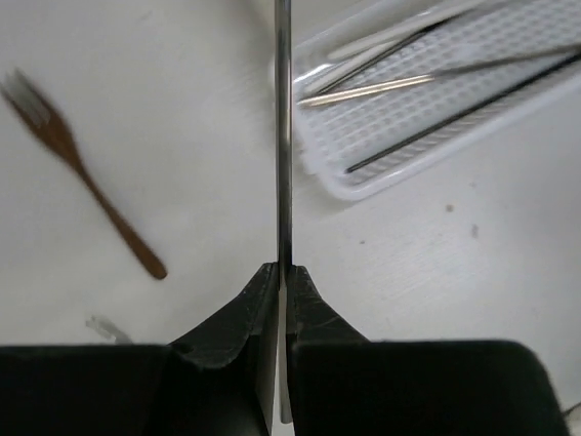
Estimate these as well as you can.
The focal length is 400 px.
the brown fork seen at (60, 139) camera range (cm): 27.8
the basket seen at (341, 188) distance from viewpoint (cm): 25.3
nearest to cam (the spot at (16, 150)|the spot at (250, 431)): spot at (250, 431)
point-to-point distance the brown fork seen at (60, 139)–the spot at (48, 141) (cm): 0.8
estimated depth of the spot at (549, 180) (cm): 30.2
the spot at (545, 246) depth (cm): 30.9
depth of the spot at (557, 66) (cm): 28.8
